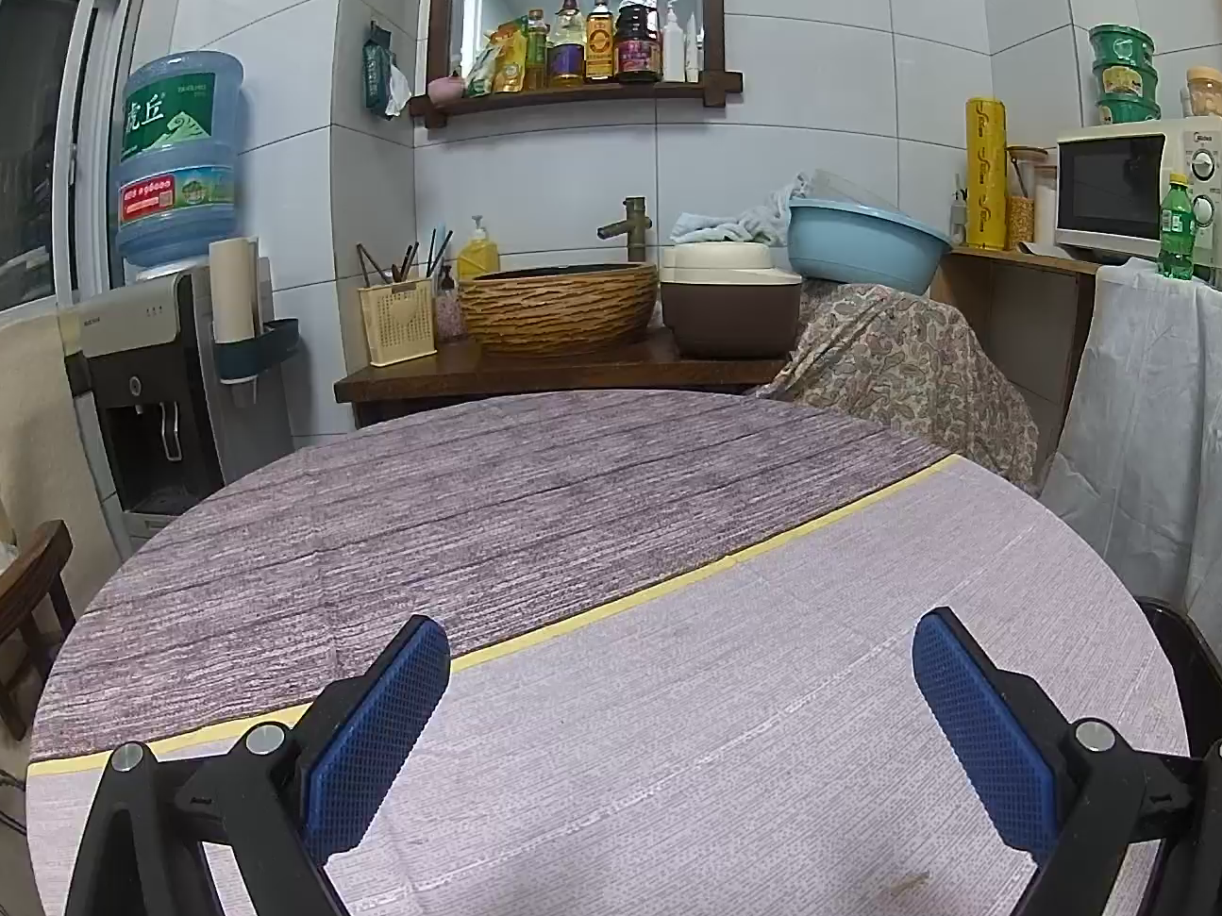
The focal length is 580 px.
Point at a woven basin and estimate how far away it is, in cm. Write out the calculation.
Pixel: (545, 310)
Opposite edges: (557, 267), (564, 352)
Span in pixels = √((564 - 557)² + (352 - 267)²) = 85 px
Actual span ≈ 14.7 cm
Distance = focal length × actual span / span in pixels = 580 × 14.7 / 85 = 100.3 cm
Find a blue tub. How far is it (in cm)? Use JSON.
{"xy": [845, 242], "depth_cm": 98.2}
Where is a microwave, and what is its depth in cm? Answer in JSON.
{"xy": [1112, 170], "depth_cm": 74.3}
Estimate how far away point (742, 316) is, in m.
0.906
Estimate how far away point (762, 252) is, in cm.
92.2
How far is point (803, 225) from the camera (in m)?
1.027
